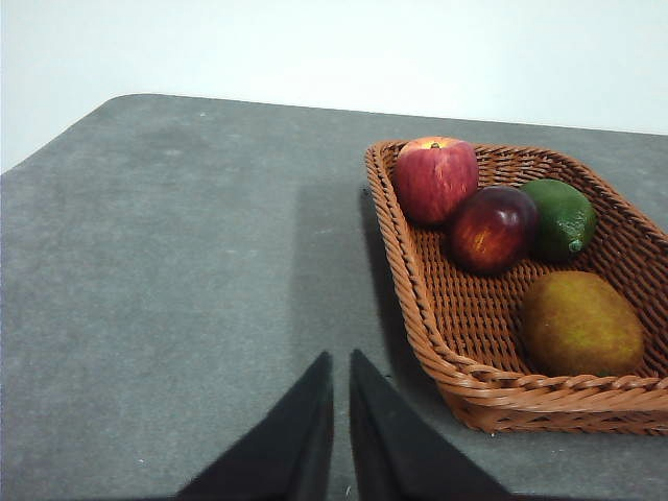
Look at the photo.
Input: Quick one: is the dark red fruit located at (493,227) under 9 cm wide?
Output: yep
Input: Work out how far the lime located at (562,216) is from the camera's viewpoint. Answer in centimetres.
Output: 34.3
Input: Quick one: depth of the basket located at (419,313)? Answer in centimetres.
Output: 22.7
Input: Looking at this photo, what's the depth of the dark red fruit located at (493,227)? Answer in centimetres.
Output: 32.1
